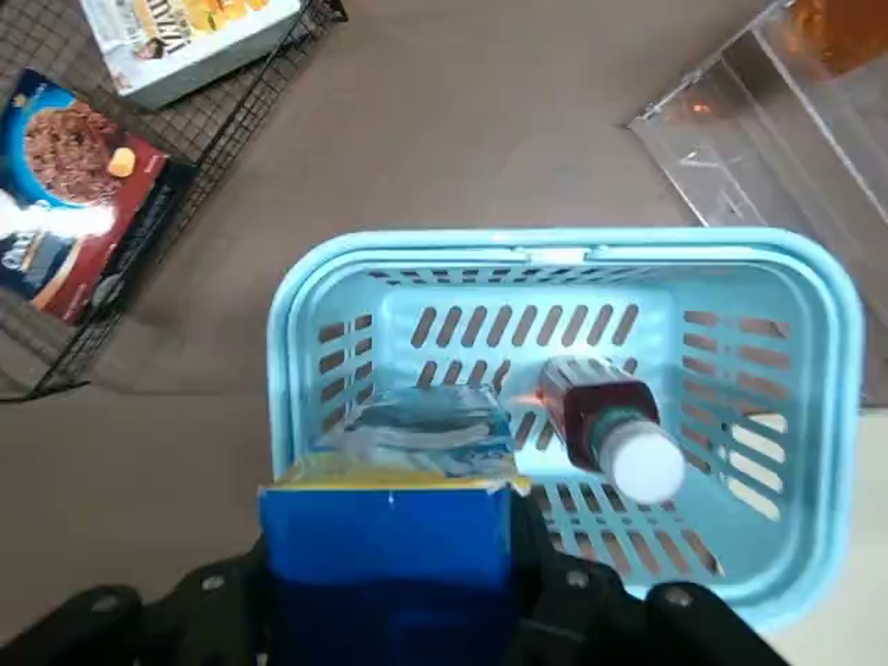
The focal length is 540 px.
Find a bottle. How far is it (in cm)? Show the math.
Position in the image: (602, 410)
Opposite edges: (568, 449), (655, 406)
Apparent size = sqrt((655 - 568)^2 + (449 - 406)^2) = 97 px
Real size ≈ 6.0 cm
Depth = focal length * real size / apparent size = 540 * 6.0 / 97 = 33.4 cm
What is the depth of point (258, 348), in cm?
47.8
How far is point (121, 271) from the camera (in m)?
0.43
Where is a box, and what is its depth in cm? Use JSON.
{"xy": [164, 49], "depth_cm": 40.6}
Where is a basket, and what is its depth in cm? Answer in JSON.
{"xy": [738, 322], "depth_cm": 36.6}
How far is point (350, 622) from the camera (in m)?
0.11
